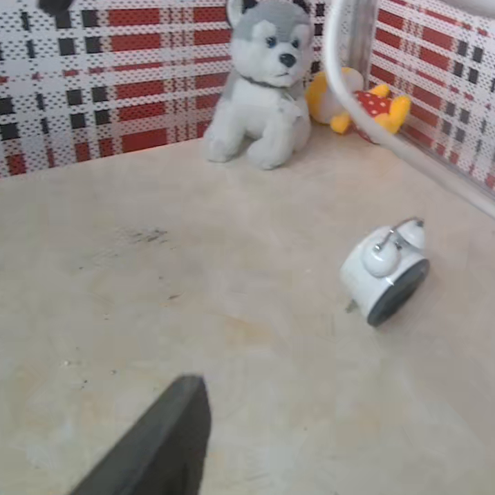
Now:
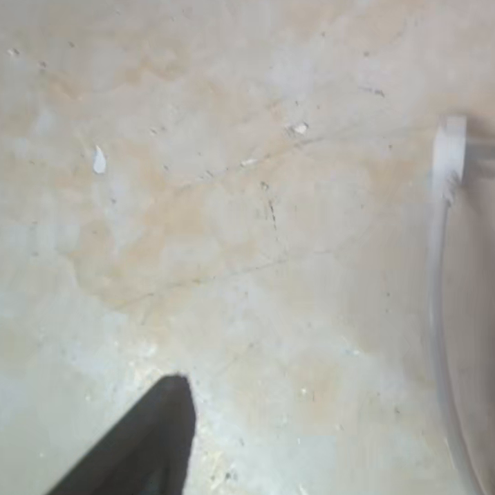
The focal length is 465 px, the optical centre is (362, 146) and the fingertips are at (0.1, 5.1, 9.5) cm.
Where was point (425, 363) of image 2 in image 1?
out of view
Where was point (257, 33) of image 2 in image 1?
[257, 411]
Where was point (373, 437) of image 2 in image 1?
out of view
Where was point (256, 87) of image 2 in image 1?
[243, 458]
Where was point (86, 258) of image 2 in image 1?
out of view
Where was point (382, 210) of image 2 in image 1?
out of view
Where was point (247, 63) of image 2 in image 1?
[243, 434]
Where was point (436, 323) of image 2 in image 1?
out of view
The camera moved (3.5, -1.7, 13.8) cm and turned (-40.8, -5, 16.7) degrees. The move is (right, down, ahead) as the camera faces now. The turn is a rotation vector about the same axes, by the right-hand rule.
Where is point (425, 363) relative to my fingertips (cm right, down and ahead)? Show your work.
Match in image 1: out of view, so can't triangulate
Estimated depth ≈ 21.4 cm
Right of the camera ≈ 2.9 cm
Down from the camera ≈ 9.3 cm
From the fingertips = (right, down, depth) − fingertips = (2.9, 9.3, 21.4) − (0.1, 5.1, 9.5) = (2.8, 4.2, 11.9) cm
Would the fingertips close on that exact spot? no
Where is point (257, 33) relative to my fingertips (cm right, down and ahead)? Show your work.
Match in image 1: (257, 411)
Lens distortion: small, but non-square pixels can throw off triangulation
Estimated depth ≈ 28.9 cm
Right of the camera ≈ -6.5 cm
Down from the camera ≈ -6.6 cm
From the fingertips = (right, down, depth) − fingertips = (-6.5, -6.6, 28.9) − (0.1, 5.1, 9.5) = (-6.6, -11.7, 19.4) cm
Would the fingertips close on that exact spot? no
